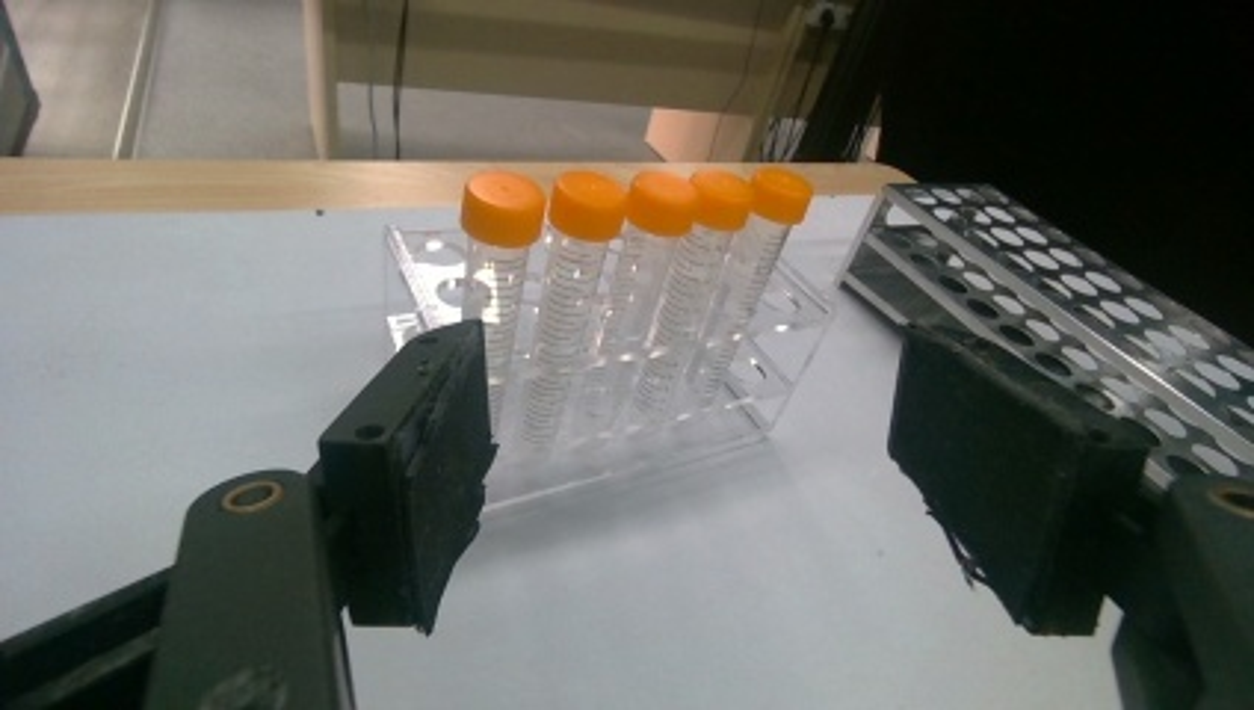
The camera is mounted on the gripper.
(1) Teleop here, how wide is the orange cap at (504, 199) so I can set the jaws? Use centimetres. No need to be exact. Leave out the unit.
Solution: 2
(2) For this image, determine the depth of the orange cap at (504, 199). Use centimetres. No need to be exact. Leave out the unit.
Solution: 16
